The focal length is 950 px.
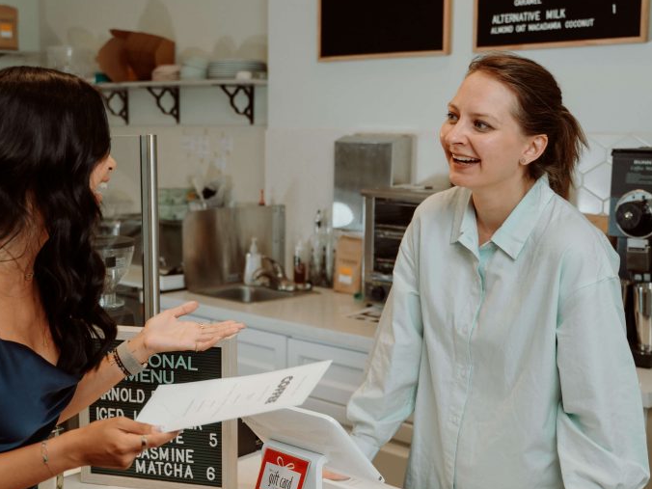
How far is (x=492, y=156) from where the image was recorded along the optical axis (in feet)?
5.98

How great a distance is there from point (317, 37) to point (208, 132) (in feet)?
3.08

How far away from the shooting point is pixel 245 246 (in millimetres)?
4086

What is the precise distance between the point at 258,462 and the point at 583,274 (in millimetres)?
749

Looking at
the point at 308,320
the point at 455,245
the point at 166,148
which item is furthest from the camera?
the point at 166,148

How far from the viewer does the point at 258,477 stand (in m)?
1.60

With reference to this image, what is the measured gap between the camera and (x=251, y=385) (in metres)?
1.37

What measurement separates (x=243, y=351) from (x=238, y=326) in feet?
6.42

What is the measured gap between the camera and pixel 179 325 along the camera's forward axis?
5.31 ft

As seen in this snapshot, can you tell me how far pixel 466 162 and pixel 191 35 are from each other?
324cm

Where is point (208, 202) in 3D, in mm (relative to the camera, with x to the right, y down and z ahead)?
(-546, -197, 4430)

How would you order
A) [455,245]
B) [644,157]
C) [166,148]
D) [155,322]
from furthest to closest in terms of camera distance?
[166,148] > [644,157] > [455,245] > [155,322]

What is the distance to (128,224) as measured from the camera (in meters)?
2.51

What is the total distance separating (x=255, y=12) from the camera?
4485mm

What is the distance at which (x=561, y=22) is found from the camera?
3.24m

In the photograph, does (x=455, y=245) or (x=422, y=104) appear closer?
(x=455, y=245)

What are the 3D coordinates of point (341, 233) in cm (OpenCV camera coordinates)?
(6, -4, 392)

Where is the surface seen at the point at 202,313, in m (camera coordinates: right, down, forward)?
(-0.48, 0.27, 3.68)

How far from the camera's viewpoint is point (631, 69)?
3.10m

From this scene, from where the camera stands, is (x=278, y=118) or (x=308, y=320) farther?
(x=278, y=118)

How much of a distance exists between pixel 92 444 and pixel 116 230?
1.56 metres

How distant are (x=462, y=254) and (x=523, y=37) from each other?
1.66m

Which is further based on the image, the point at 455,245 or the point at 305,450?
the point at 455,245
